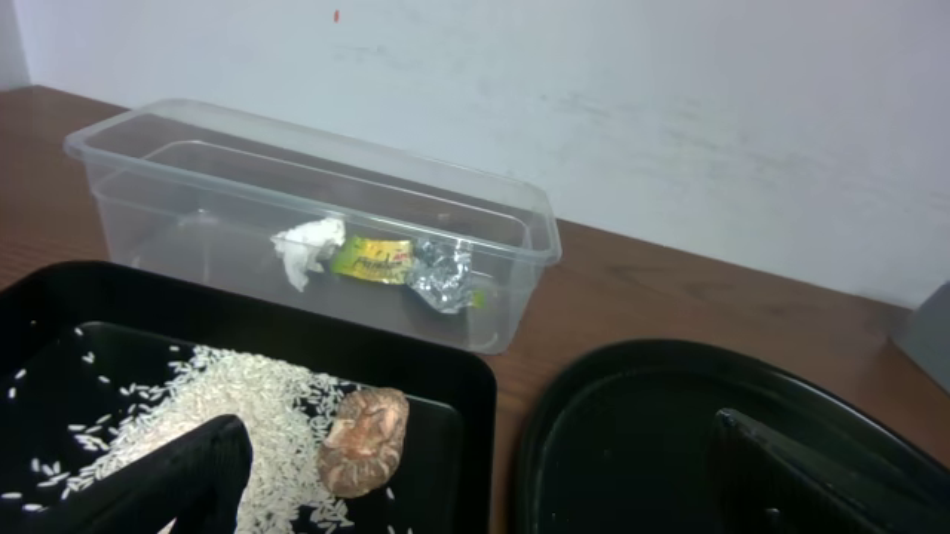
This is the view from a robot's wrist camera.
**How far is the pebbled round black tray at (612, 476) beyond where the jaws currently end, along the gripper axis?**
Looks like 0.14 m.

**Side of the pebbled round black tray at (612, 476) with respect to the end effector: left or right?**
I'd say right.

